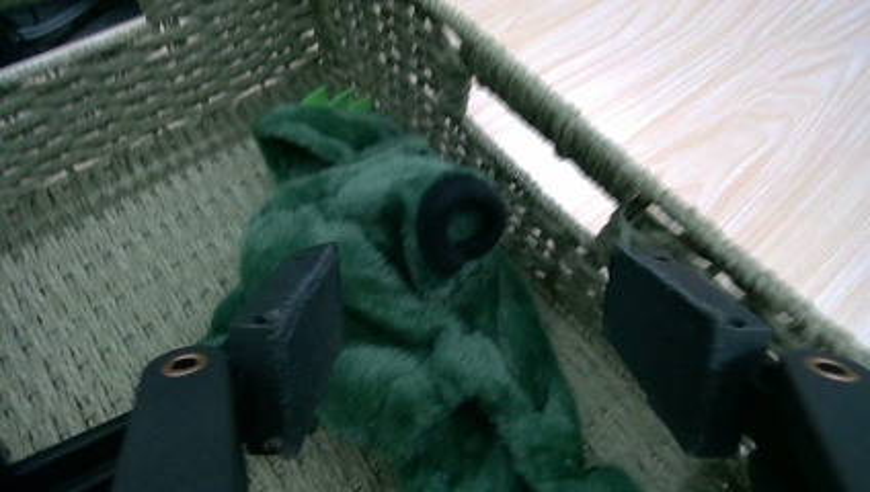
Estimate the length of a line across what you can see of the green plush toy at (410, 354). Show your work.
Physical span ≈ 10.0 cm
Opposite edges: (347, 439), (506, 228)
Span in the image = √((506 - 347)² + (439 - 228)²) = 264 px
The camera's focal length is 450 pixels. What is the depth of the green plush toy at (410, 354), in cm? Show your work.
Distance from the camera = focal length · physical span / span in the image = 450 · 10.0 / 264 = 17.0 cm
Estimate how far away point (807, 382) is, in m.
0.061
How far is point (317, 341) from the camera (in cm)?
8.3
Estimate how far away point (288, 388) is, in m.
0.069
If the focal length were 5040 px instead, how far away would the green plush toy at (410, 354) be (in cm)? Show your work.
Distance from the camera = focal length · physical span / span in the image = 5040 · 10.0 / 264 = 190.9 cm
